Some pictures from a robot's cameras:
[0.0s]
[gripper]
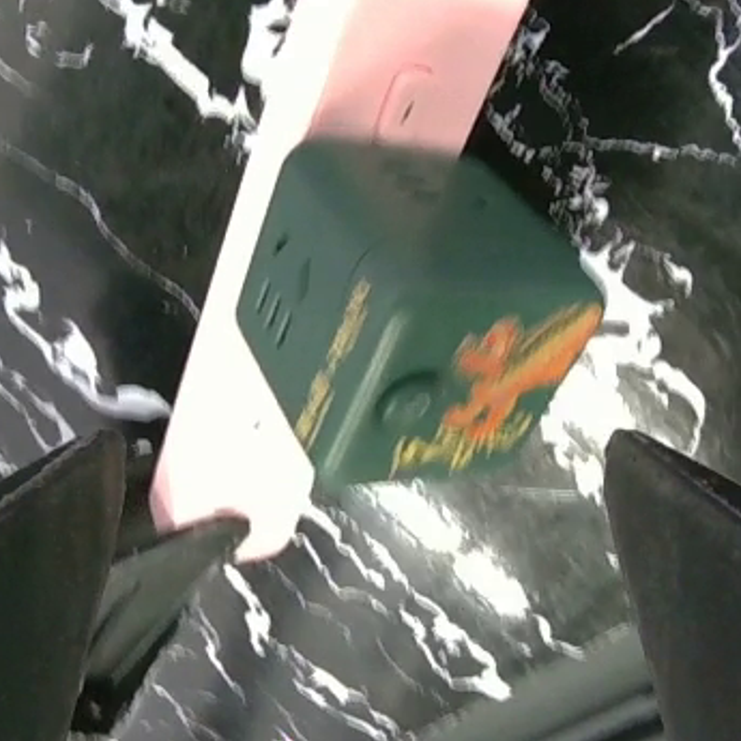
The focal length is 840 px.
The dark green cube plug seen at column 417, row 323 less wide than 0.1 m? Yep.
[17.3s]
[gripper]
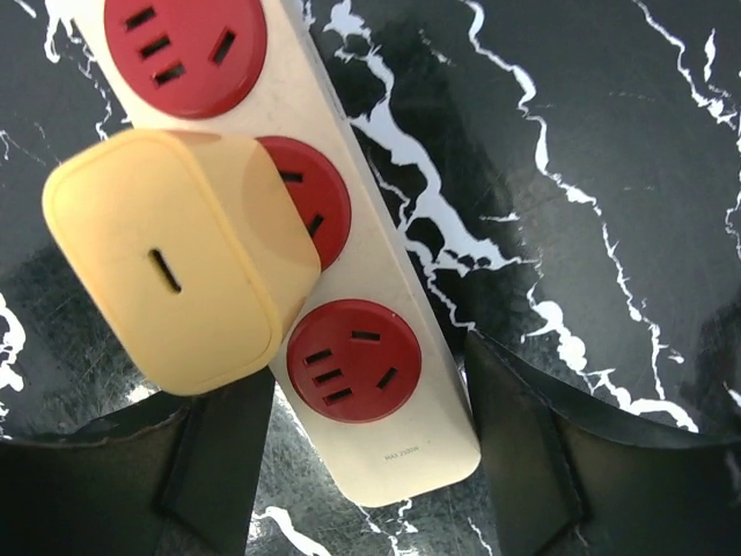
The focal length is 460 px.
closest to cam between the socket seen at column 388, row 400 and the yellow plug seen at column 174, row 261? yellow plug
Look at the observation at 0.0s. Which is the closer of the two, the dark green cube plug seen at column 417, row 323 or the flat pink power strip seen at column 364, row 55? dark green cube plug
